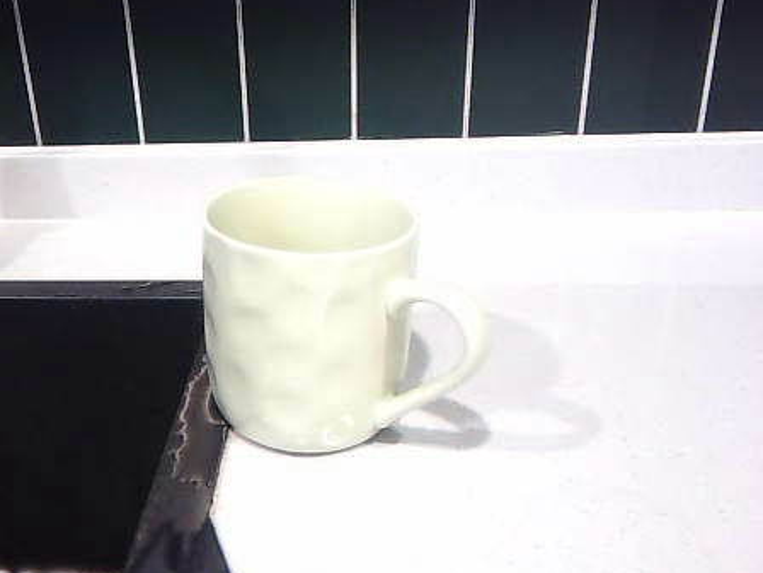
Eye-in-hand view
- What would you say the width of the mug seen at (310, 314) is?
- 11.1 centimeters
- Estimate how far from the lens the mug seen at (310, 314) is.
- 28.7 centimeters
